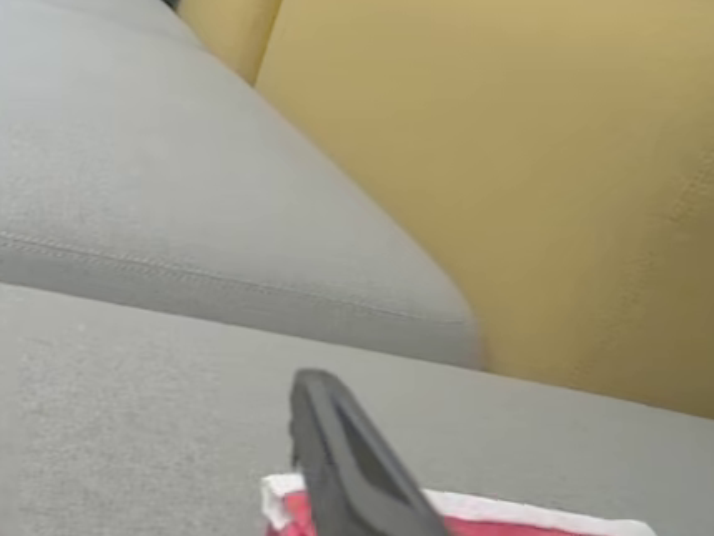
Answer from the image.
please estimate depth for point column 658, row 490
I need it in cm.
Approximately 48.7 cm.

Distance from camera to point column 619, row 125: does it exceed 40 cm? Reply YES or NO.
YES

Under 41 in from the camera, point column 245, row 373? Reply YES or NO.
YES

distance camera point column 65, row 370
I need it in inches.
It's about 14.2 in away.

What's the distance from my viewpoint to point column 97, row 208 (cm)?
Maybe 64.4 cm.

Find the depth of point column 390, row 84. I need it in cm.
It's about 117.6 cm away.

